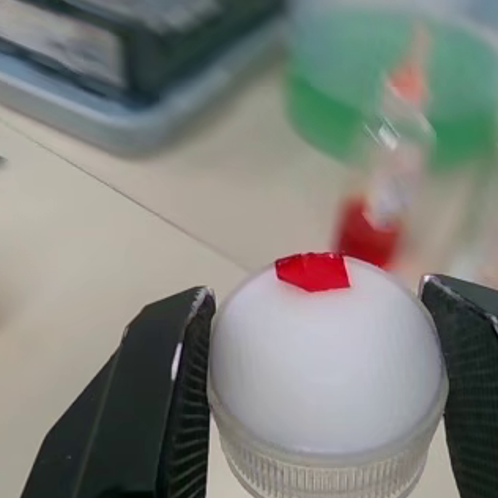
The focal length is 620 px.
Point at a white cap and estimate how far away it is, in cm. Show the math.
Pixel: (328, 374)
Endpoints: (210, 388), (446, 388)
Size in the image = 446 - 210 = 236 px
Real size ≈ 3.4 cm
Depth = focal length · real size / size in the image = 620 · 3.4 / 236 = 8.9 cm
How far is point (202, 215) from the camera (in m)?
0.395
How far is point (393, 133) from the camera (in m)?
0.298
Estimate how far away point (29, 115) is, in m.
0.445
